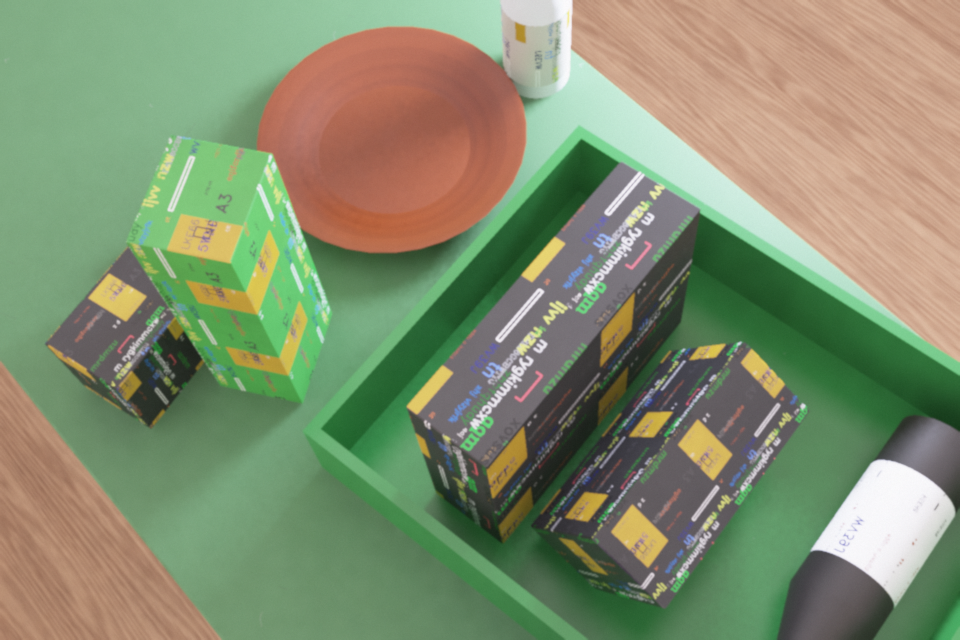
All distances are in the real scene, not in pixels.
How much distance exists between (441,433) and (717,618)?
0.244m

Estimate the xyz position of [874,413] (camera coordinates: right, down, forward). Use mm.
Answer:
(278, 66, 824)

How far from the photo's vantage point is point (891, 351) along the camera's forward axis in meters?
0.789

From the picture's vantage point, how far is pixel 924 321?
161.5 cm

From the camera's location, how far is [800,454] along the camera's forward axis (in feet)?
2.669

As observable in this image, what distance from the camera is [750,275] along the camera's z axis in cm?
83.7

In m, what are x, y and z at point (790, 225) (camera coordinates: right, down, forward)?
(0.449, -0.137, 1.689)

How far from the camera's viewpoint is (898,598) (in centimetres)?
72.8

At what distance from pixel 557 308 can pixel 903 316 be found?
107.0 centimetres

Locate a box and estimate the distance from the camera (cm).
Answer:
(233, 266), 66.0 cm

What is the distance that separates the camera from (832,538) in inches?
29.10

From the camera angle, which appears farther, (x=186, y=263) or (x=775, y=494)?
(x=775, y=494)

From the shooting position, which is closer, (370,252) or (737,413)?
(737,413)

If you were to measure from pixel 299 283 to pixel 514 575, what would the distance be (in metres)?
0.244

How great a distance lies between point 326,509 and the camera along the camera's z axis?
2.677 ft

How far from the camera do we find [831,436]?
81.8cm

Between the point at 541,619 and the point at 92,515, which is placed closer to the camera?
the point at 541,619

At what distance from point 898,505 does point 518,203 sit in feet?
1.058
